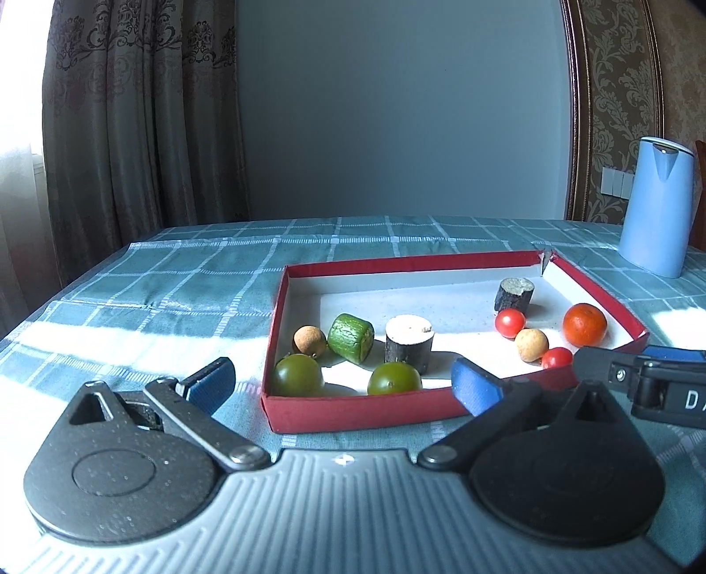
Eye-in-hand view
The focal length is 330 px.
(1) How much further from the camera does pixel (409, 223) appear to be than the red box lid located at (353, 409)?
a: 231 mm
b: 415 mm
c: 745 mm
Solution: b: 415 mm
(2) How far back from the lens is pixel (245, 118)?
a: 2572 mm
b: 532 mm
c: 1170 mm
d: 242 mm
Solution: c: 1170 mm
(3) Find out if pixel (460, 352) is farther than 600 mm from the camera
a: Yes
b: No
Solution: b: No
(4) Guess how far pixel (362, 120) is from the lens.
a: 487 mm
b: 222 mm
c: 1068 mm
Solution: c: 1068 mm
(5) What's the camera depth reading for pixel (79, 164)?
a: 338 mm
b: 614 mm
Solution: b: 614 mm
(6) What depth does the camera see pixel (136, 281) at?
a: 1429 mm
b: 927 mm
c: 391 mm
d: 602 mm
Solution: c: 391 mm
